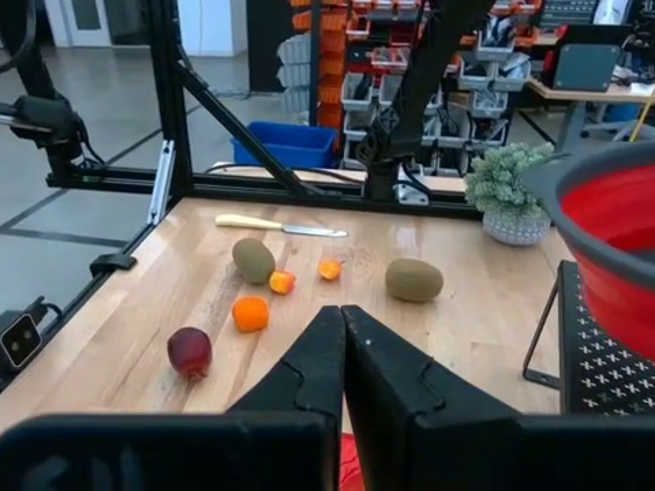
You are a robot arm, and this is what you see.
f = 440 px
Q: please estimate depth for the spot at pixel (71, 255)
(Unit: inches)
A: 84.0 in.
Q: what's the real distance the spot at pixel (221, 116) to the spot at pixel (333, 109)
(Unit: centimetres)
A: 215.7 cm.
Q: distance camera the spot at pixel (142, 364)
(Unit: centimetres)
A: 44.8 cm.
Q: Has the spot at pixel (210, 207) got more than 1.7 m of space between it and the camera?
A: No.
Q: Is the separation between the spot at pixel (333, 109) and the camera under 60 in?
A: No.
